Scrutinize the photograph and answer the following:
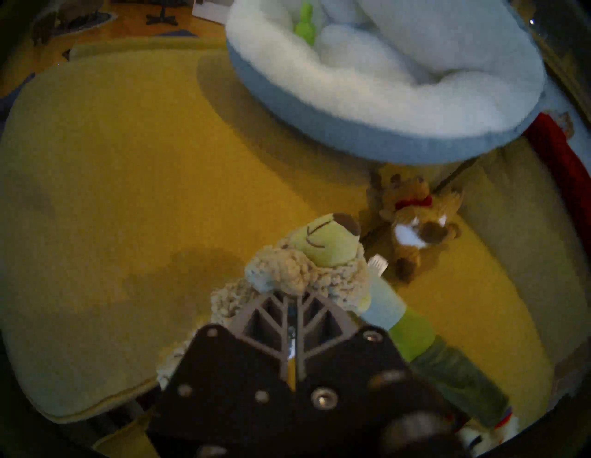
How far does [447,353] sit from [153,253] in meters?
0.28

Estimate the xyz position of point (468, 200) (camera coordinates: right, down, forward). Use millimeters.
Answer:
(403, -61, 464)

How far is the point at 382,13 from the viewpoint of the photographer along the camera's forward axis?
0.27m

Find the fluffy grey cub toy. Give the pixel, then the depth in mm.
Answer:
[306, 255], 121 mm

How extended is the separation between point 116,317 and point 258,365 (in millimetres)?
158

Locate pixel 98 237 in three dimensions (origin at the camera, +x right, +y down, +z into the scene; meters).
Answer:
(-0.163, 0.009, 0.170)

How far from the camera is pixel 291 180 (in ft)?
0.96

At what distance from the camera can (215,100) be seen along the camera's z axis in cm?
32.6

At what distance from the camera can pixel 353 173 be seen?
354mm

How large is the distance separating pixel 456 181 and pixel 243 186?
51.2 centimetres

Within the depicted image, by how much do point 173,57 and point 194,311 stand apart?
18.07 inches

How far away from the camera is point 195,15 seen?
8.030 feet

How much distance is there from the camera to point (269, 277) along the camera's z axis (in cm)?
10.9

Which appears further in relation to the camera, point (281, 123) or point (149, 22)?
point (149, 22)

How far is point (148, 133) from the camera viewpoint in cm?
24.5

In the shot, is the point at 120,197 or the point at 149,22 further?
the point at 149,22

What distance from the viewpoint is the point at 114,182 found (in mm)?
198

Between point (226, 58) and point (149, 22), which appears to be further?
point (149, 22)
